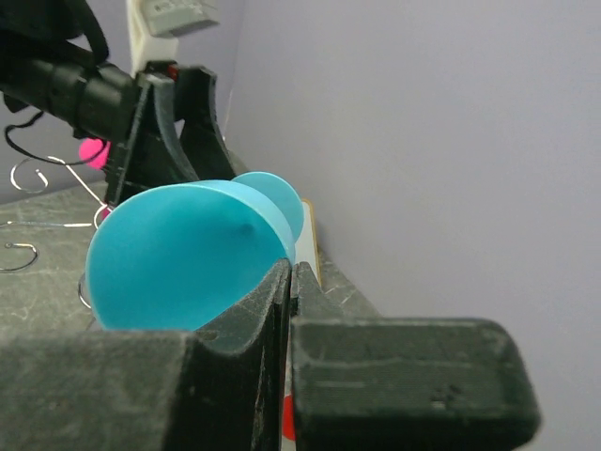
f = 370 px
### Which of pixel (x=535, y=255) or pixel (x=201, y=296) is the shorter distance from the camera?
pixel (x=201, y=296)

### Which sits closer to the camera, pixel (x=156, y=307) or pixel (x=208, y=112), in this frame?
pixel (x=156, y=307)

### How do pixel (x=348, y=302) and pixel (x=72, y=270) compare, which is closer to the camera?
pixel (x=72, y=270)

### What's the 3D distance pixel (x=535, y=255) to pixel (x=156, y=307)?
about 56.4 centimeters

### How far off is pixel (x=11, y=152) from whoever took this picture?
about 70.4 centimeters

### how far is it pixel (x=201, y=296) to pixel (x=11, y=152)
about 76.1 centimeters

